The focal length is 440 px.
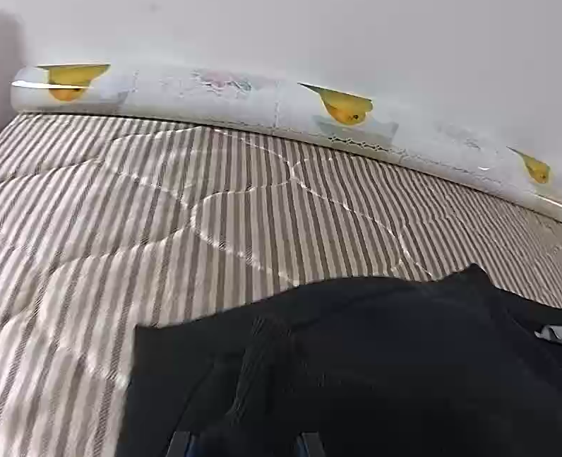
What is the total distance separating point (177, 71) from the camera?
37.0cm

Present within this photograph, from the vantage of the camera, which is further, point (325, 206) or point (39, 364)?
point (325, 206)

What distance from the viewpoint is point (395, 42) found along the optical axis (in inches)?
15.53

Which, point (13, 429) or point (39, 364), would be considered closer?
point (13, 429)

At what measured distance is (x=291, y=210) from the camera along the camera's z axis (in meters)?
0.301

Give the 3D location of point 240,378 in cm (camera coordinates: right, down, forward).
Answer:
(-1.6, 5.8, 16.0)

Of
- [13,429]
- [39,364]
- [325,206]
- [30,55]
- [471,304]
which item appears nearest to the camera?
[13,429]

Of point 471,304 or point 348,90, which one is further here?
point 348,90

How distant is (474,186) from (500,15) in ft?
0.630

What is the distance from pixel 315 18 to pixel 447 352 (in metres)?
0.320

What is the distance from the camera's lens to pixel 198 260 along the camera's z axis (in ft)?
0.787

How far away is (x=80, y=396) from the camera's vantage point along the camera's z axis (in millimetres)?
158

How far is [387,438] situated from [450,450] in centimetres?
3.3

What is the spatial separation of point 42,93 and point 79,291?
22.8 centimetres

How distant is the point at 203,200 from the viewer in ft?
0.941

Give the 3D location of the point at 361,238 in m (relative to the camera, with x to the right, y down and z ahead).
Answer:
(0.055, 0.006, 0.296)

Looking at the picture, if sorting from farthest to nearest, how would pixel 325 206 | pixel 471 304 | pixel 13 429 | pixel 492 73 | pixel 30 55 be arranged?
pixel 492 73, pixel 30 55, pixel 325 206, pixel 471 304, pixel 13 429

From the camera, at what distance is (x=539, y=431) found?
181 millimetres

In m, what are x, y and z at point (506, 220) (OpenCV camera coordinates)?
(0.228, -0.019, 0.396)

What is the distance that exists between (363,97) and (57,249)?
0.327m

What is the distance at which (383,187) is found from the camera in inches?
14.50

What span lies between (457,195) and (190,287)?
294mm

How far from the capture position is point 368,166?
1.283ft
